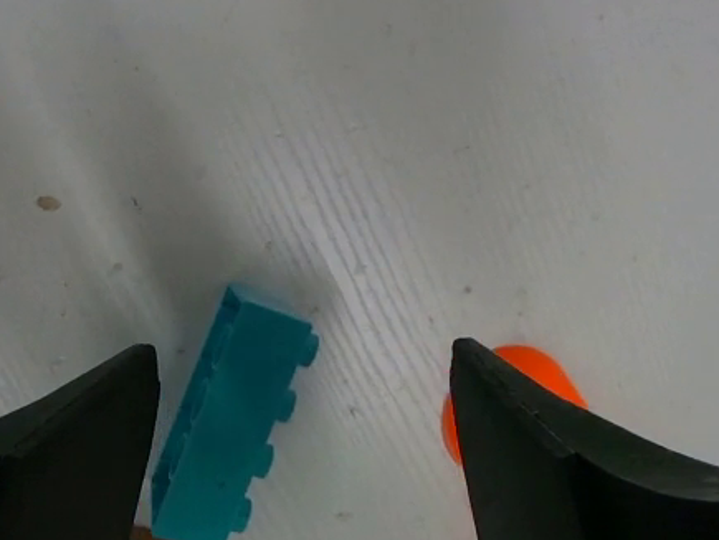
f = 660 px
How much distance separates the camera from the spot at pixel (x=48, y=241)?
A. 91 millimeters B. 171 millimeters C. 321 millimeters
B. 171 millimeters
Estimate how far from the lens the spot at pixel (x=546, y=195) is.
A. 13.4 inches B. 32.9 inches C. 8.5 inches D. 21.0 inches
C. 8.5 inches
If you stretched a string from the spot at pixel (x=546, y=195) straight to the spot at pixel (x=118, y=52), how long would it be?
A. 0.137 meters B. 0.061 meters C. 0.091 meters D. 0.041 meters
A. 0.137 meters
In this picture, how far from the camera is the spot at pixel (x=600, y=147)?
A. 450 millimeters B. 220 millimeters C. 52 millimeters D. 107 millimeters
B. 220 millimeters
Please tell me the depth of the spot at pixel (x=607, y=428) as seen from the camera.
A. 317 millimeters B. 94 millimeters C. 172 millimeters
B. 94 millimeters
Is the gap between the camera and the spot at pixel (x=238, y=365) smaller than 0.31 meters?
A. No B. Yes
B. Yes
